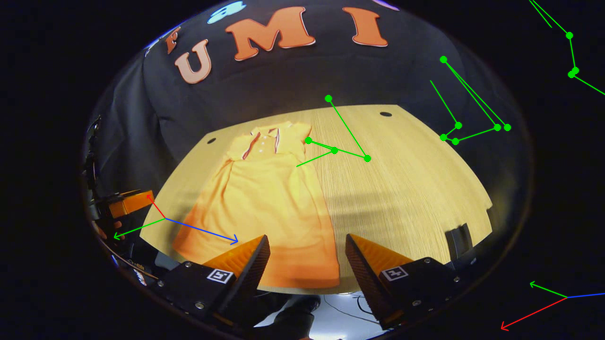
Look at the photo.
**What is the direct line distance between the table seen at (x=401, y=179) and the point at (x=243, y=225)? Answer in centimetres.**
31.8 centimeters.

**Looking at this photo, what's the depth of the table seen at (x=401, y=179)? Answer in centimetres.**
25.8 centimeters.

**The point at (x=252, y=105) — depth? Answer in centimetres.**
63.5 centimeters.

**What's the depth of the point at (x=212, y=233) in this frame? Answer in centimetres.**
23.3 centimeters.

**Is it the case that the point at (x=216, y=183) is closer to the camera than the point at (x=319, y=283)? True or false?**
False.

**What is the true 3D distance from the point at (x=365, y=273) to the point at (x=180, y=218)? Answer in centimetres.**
41.8 centimeters.

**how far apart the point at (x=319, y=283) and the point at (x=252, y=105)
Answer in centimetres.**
77.1 centimeters.

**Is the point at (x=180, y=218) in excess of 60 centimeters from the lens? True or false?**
False.

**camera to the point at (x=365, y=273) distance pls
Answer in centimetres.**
7.5 centimeters.

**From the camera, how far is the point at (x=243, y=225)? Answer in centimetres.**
24.4 centimeters.

